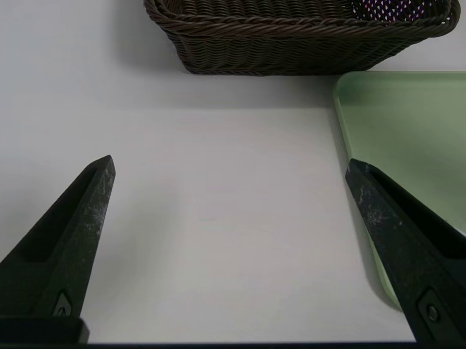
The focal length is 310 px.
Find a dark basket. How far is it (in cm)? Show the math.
Position in the image: (283, 48)
Edge pixels: (168, 38), (428, 38)
Size in pixels = 428 - 168 = 260 px
Real size ~ 24.4 cm
Distance = focal length * real size / size in pixels = 310 * 24.4 / 260 = 29.1 cm
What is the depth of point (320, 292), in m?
0.27
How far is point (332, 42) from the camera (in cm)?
30.1
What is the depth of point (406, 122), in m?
0.35
